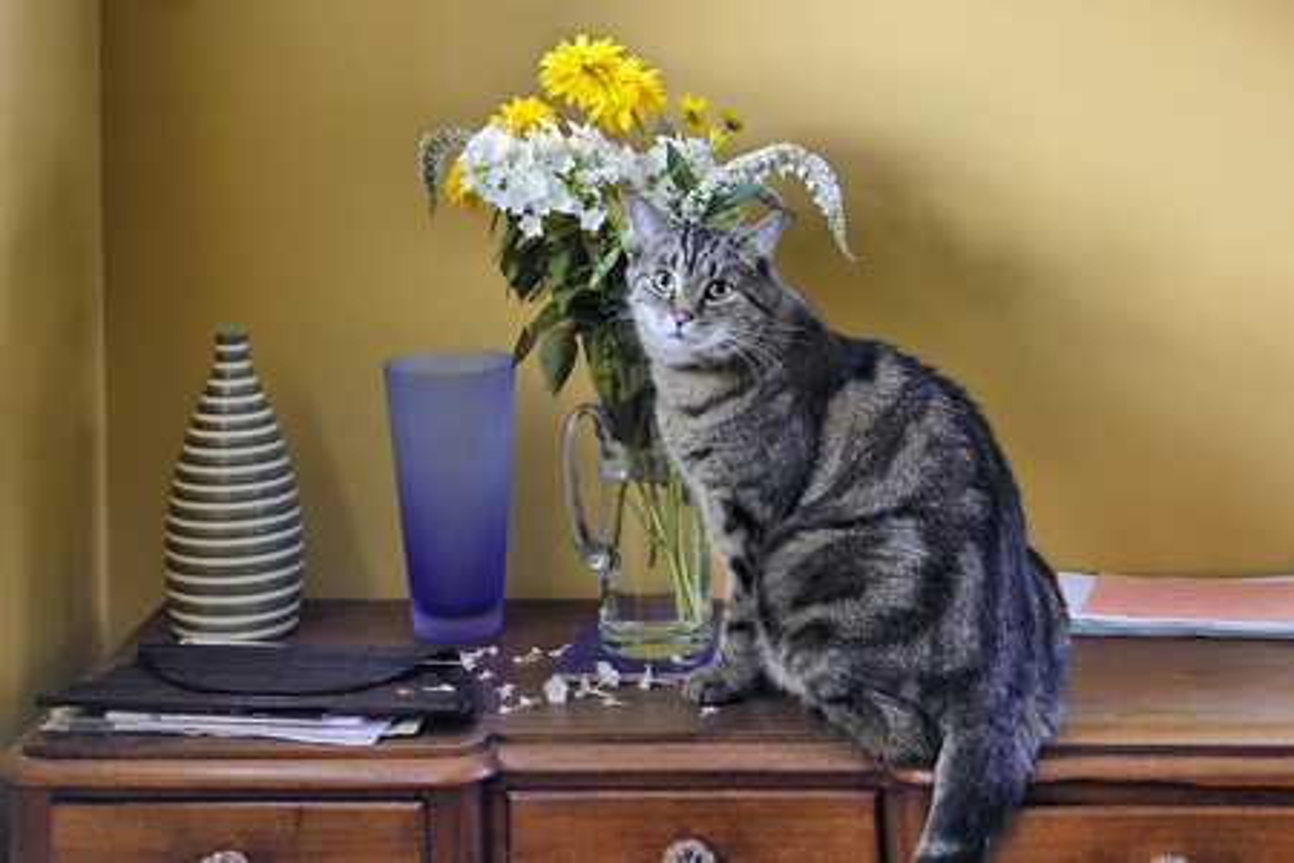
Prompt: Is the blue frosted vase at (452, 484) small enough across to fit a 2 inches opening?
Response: No

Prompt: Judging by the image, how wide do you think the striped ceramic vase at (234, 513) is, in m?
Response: 0.099 meters

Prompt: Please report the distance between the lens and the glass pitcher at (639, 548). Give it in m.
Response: 1.329 meters

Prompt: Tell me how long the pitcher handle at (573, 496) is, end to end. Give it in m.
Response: 0.124 meters

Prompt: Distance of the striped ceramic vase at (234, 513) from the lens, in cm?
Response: 135.0 centimeters

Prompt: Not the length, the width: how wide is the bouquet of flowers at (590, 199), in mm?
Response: 312 millimeters

